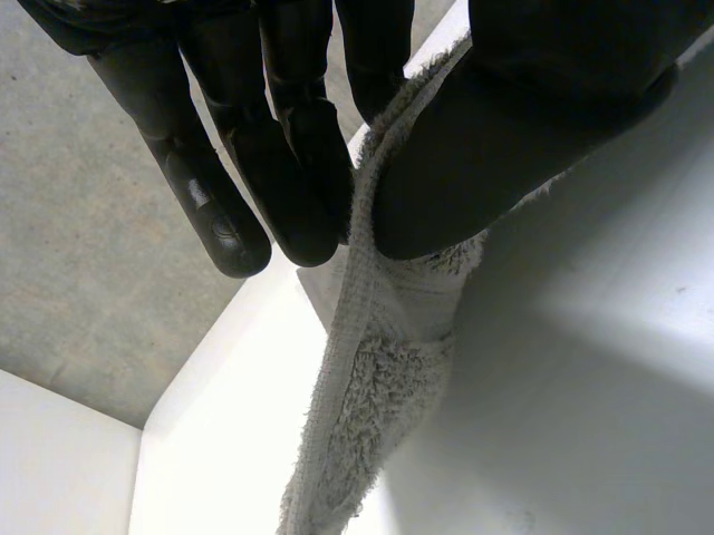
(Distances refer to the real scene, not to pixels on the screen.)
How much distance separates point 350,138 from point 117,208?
354mm

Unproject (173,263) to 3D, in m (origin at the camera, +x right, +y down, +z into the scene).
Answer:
(-0.266, -0.011, 0.631)

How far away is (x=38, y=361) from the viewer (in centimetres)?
59.2

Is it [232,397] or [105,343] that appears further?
[105,343]

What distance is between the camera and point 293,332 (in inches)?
17.28

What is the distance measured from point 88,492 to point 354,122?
0.60 metres

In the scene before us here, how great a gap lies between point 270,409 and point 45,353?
0.41 meters

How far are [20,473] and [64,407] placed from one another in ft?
0.48

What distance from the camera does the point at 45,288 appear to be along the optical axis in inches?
22.73

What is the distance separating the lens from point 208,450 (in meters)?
0.43

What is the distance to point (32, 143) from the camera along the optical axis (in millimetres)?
540

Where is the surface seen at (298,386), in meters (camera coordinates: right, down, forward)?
(-0.051, 0.098, 0.372)

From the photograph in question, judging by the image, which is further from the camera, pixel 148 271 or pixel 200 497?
pixel 148 271

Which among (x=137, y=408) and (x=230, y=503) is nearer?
(x=230, y=503)

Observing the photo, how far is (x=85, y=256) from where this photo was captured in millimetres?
587

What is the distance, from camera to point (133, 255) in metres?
0.61

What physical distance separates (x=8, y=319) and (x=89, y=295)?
0.10 m

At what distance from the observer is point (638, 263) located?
179 mm

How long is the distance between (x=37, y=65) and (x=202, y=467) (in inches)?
20.17

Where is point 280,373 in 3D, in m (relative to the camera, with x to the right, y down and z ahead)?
(-0.072, 0.096, 0.409)

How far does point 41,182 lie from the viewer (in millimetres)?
552
